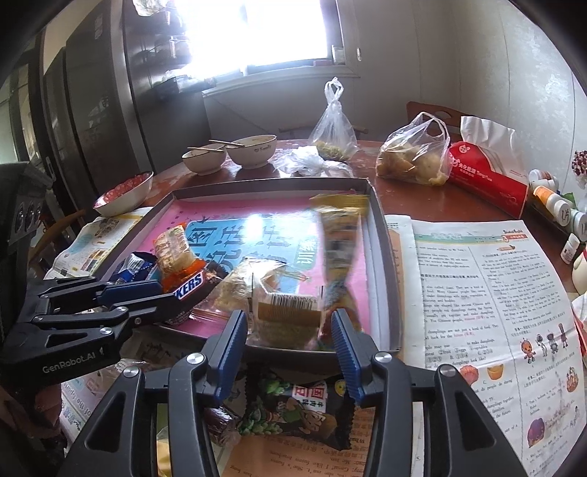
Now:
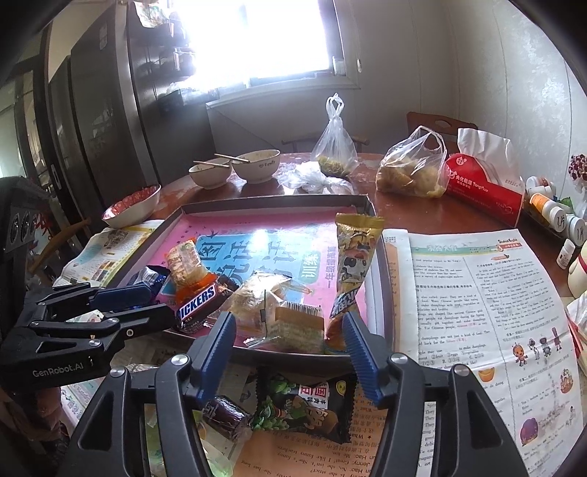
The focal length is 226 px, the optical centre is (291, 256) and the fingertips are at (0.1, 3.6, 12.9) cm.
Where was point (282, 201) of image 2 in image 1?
[277, 184]
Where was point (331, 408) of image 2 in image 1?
[330, 412]
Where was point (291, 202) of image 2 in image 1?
[287, 186]
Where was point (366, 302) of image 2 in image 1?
[368, 292]
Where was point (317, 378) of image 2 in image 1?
[314, 376]
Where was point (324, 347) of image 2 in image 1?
[319, 342]
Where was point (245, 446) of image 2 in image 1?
[234, 451]
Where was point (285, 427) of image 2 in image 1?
[278, 431]
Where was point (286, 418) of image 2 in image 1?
[279, 422]
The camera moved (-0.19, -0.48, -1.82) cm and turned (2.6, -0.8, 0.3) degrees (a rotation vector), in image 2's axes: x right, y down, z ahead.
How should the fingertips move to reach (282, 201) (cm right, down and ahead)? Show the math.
Match in image 1: (277, 184)
Lens distortion: small
With the camera's turn undone = (277, 184) rotated by (-2.6, 0.8, -0.3) degrees = (280, 195)
Disparity in y = 195 − 201 = -6 px, too small to triangulate
Estimated depth ≈ 31.8 cm
Right of the camera ≈ -1.2 cm
Down from the camera ≈ -8.0 cm
From the fingertips = (right, down, depth) − fingertips = (-1.2, -8.0, 31.8) − (0.1, 3.6, 12.9) = (-1.3, -11.6, 18.9) cm
Between the fingers? no
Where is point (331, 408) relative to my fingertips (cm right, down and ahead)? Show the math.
Match in image 1: (330, 412)
Lens distortion: too large to triangulate
Estimated depth ≈ 11.4 cm
Right of the camera ≈ 2.5 cm
Down from the camera ≈ 9.3 cm
From the fingertips = (right, down, depth) − fingertips = (2.5, 9.3, 11.4) − (0.1, 3.6, 12.9) = (2.4, 5.7, -1.5) cm
Between the fingers? no
